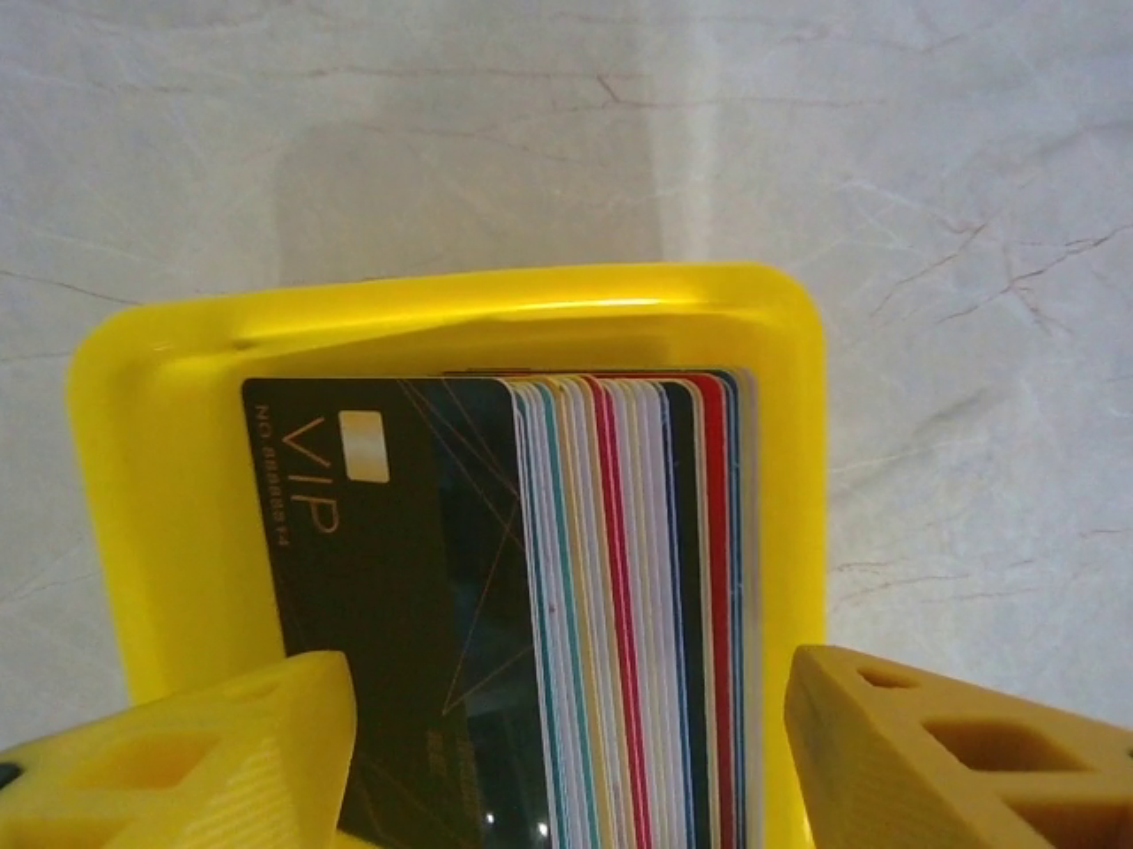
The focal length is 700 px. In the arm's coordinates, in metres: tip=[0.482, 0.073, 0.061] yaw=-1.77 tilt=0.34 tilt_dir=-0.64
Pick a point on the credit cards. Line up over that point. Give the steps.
Credit cards: at (585, 602)
Where the gripper would land: (567, 680)
Gap right in the picture: about 0.003 m
Gap up in the picture: about 0.012 m
Picture right, in the arm's axes = (cos(yaw), sin(yaw)) = (cos(-1.77), sin(-1.77)) = (-0.198, -0.980)
Picture up, in the arm's axes = (-sin(yaw), cos(yaw)) = (0.980, -0.198)
Move = gap right * picture right + gap up * picture up = 0.003 * (-0.198, -0.980) + 0.012 * (0.980, -0.198) = (0.011, -0.005) m
Goal = tip + move = (0.482, 0.073) + (0.011, -0.005) = (0.493, 0.068) m
Distance to move = sqrt(0.011^2 + (-0.005)^2) = 0.012 m
Lined up before the move (within 0.02 m)? 0.012 < 0.02, so yes
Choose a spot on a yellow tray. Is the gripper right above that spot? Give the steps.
Yellow tray: at (160, 407)
Where the gripper would land: (567, 680)
Gap right in the picture: about -0.063 m
Gap up in the picture: about 0.035 m
Picture right, in the arm's axes = (cos(yaw), sin(yaw)) = (cos(-1.77), sin(-1.77)) = (-0.198, -0.980)
Picture up, in the arm's axes = (-sin(yaw), cos(yaw)) = (0.980, -0.198)
Move = gap right * picture right + gap up * picture up = -0.063 * (-0.198, -0.980) + 0.035 * (0.980, -0.198) = (0.047, 0.055) m
Goal = tip + move = (0.482, 0.073) + (0.047, 0.055) = (0.529, 0.128) m
Distance to move = sqrt(0.047^2 + 0.055^2) = 0.072 m
Lined up (within 0.02 m)? 0.072 >= 0.02, so no
